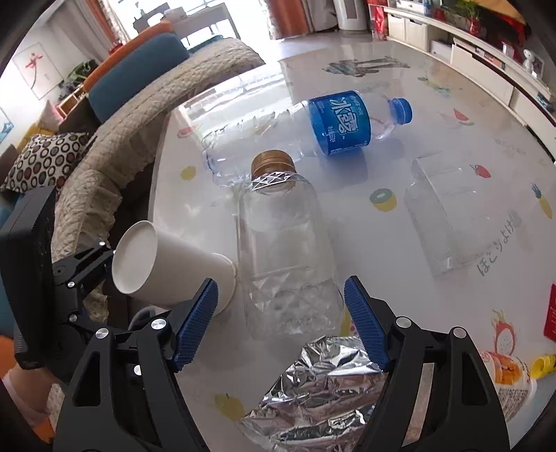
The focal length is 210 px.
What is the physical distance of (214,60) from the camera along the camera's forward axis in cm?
62.3

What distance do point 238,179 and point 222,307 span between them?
13.6 cm

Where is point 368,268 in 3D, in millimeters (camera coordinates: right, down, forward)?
(71, 34, 161)

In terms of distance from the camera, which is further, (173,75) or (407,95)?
(173,75)

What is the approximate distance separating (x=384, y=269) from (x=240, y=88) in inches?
16.53

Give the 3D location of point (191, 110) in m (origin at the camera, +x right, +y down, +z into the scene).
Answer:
(-0.193, -0.250, 0.384)

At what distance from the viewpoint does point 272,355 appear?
148mm

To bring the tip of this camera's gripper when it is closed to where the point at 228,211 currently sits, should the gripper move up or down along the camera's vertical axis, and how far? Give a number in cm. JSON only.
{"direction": "up", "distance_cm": 5.2}

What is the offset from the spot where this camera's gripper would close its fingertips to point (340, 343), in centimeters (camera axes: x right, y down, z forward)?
(4.1, 4.7, 0.3)

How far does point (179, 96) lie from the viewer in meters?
0.604

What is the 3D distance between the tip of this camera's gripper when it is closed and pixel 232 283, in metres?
0.071

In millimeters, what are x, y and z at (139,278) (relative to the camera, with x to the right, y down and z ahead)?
(-87, 32, 107)

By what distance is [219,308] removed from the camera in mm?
172

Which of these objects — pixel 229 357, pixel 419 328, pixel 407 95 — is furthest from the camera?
pixel 407 95

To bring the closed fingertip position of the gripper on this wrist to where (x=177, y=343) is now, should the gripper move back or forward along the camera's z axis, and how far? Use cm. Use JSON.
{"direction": "back", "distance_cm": 6.5}

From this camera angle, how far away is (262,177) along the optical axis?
16.0 cm

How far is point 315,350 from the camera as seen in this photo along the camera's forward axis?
0.445 feet

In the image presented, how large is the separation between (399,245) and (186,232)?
219mm

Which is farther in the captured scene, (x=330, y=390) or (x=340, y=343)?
(x=340, y=343)

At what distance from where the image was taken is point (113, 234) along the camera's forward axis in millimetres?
774

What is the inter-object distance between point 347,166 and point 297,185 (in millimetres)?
92

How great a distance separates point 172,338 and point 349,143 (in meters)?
0.203

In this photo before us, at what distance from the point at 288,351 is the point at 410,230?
0.476ft

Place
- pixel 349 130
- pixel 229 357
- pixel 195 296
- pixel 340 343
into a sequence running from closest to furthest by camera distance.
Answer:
pixel 195 296 → pixel 340 343 → pixel 229 357 → pixel 349 130

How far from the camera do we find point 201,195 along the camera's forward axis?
0.811 feet

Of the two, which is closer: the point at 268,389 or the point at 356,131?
the point at 268,389

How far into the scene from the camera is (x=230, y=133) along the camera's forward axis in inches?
7.54
